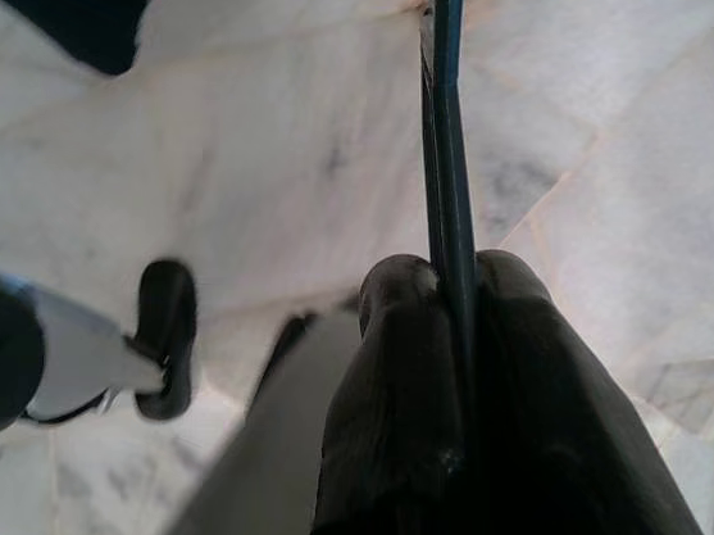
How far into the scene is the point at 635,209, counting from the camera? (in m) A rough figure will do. The point at 635,209 sits 0.62 m from the camera.
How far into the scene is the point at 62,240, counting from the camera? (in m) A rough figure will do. The point at 62,240 sits 0.64 m from the camera.
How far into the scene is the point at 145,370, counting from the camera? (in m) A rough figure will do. The point at 145,370 sits 0.48 m from the camera.
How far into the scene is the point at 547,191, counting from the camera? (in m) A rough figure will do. The point at 547,191 sits 0.62 m from the camera.
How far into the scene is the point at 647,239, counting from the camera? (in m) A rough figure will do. The point at 647,239 sits 0.62 m from the camera.
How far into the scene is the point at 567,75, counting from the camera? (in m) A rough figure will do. The point at 567,75 sits 0.61 m from the camera.
